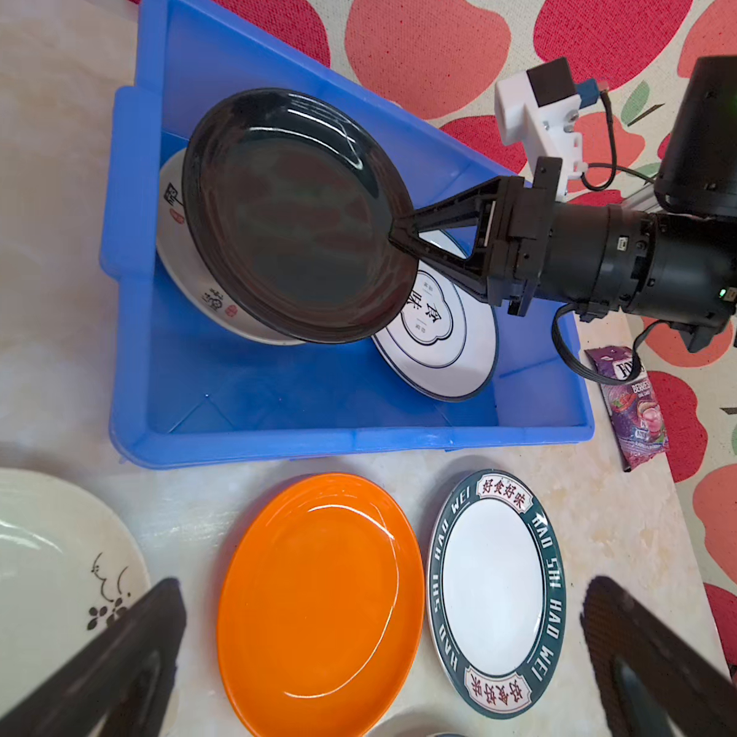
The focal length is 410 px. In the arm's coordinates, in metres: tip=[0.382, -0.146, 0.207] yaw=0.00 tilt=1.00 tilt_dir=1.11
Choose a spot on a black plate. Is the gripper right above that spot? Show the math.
Black plate: at (291, 210)
Spot straight below the gripper: (192, 564)
Offset right in the picture ≈ 0.010 m
Offset up in the picture ≈ 0.190 m
Picture right, in the arm's axes = (cos(yaw), sin(yaw)) = (cos(0.00), sin(0.00)) = (1.000, 0.000)
Picture up, in the arm's axes = (-sin(yaw), cos(yaw)) = (0.000, 1.000)
Move = offset right * picture right + offset up * picture up = 0.010 * (1.000, 0.000) + 0.190 * (0.000, 1.000) = (0.010, 0.190) m
New position = tip + move = (0.382, -0.146) + (0.010, 0.190) = (0.392, 0.044) m
Distance to move = sqrt(0.010^2 + 0.190^2) = 0.190 m
Lined up (within 0.02 m)? 0.190 >= 0.02, so no
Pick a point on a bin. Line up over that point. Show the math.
Bin: at (137, 357)
Spot straight below the gripper: (192, 564)
Offset right in the picture ≈ -0.054 m
Offset up in the picture ≈ 0.077 m
Picture right, in the arm's axes = (cos(yaw), sin(yaw)) = (cos(0.00), sin(0.00)) = (1.000, 0.000)
Picture up, in the arm's axes = (-sin(yaw), cos(yaw)) = (0.000, 1.000)
Move = offset right * picture right + offset up * picture up = -0.054 * (1.000, 0.000) + 0.077 * (0.000, 1.000) = (-0.054, 0.077) m
New position = tip + move = (0.382, -0.146) + (-0.054, 0.077) = (0.328, -0.069) m
Distance to move = sqrt((-0.054)^2 + 0.077^2) = 0.094 m
Lined up before the move (within 0.02 m)? 0.094 >= 0.02, so no
